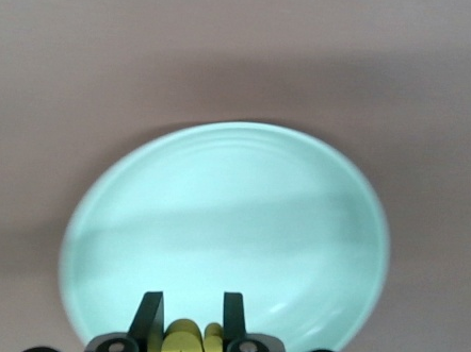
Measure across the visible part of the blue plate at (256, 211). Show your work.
Actual size ≈ 19.3 cm
Edges: (70, 224), (387, 250)
Size in pixels = sqrt((387 - 70)^2 + (250 - 224)^2) = 318 px
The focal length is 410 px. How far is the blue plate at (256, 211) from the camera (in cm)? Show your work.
Depth = focal length * actual size / size in pixels = 410 * 19.3 / 318 = 24.9 cm
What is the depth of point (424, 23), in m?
0.240
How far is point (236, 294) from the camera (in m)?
0.155
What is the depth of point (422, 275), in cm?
30.3
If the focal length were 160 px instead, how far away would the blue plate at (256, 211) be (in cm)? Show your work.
Depth = focal length * actual size / size in pixels = 160 * 19.3 / 318 = 9.7 cm
